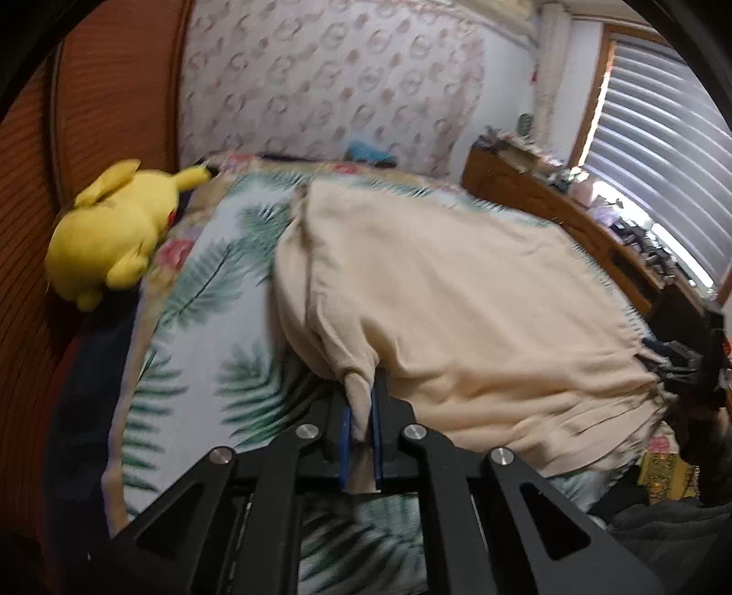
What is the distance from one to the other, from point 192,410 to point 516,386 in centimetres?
19.7

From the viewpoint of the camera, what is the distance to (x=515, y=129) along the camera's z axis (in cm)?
193.3

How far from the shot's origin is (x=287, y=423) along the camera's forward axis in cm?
13.6

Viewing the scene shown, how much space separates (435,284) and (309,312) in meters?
0.13

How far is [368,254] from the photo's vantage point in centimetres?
23.7

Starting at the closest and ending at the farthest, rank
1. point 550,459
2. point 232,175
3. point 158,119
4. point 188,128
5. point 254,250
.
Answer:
point 550,459
point 254,250
point 158,119
point 232,175
point 188,128

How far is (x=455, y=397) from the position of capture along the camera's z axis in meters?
0.15

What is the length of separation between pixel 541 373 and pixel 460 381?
68 mm

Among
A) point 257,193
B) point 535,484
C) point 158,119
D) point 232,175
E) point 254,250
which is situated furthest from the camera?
point 232,175

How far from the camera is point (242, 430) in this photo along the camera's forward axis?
125 millimetres

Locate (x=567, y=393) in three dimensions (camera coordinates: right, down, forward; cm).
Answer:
(15.4, 6.7, 16.3)

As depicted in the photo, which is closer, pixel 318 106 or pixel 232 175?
pixel 232 175

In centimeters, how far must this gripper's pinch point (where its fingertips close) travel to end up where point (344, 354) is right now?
2.2

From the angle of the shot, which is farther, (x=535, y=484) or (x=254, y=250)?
(x=254, y=250)

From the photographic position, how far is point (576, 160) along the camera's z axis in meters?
1.43

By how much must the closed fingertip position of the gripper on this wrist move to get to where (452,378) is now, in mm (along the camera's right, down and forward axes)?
(53, 9, 26)

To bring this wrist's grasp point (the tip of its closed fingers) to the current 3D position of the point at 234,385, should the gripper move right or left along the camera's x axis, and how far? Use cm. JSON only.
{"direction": "left", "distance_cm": 7.3}

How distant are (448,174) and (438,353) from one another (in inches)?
94.46

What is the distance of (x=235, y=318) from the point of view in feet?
0.58

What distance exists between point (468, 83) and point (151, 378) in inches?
98.85

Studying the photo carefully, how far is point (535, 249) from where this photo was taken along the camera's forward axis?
363 mm

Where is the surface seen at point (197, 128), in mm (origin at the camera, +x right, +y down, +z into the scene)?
(-1199, -1274, 1476)

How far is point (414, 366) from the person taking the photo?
0.15m

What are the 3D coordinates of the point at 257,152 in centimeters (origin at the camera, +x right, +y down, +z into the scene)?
(-78.0, -112.2, 175.1)

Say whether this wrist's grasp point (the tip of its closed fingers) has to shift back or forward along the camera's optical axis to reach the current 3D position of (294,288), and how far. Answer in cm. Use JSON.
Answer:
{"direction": "forward", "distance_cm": 4.1}

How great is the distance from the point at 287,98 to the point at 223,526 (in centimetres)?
216.1

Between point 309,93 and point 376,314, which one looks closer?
point 376,314
